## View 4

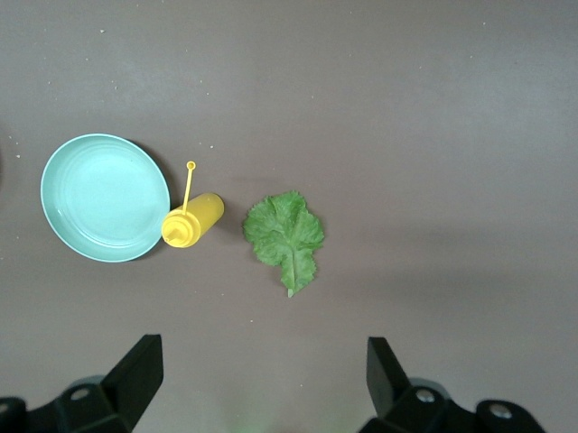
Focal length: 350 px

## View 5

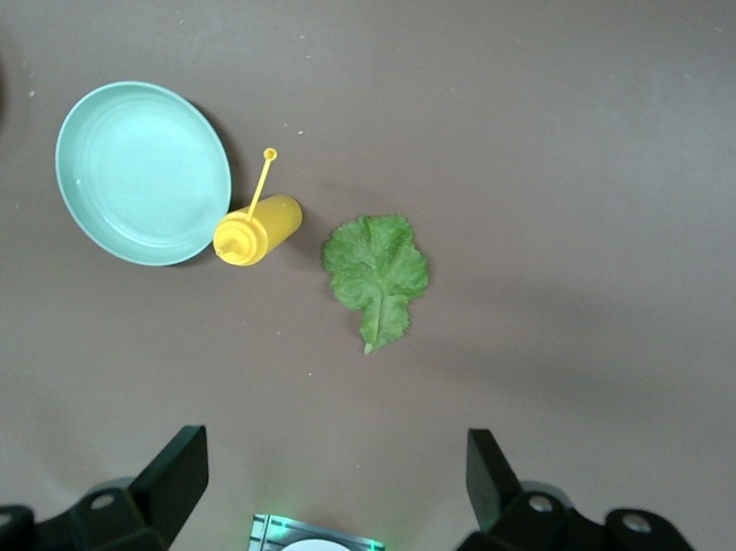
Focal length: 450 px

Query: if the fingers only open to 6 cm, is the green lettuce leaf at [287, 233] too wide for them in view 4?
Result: yes
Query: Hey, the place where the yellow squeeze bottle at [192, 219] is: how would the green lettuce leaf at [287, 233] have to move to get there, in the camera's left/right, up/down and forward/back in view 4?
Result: left 11.1 cm / up 2.2 cm / back 13.2 cm
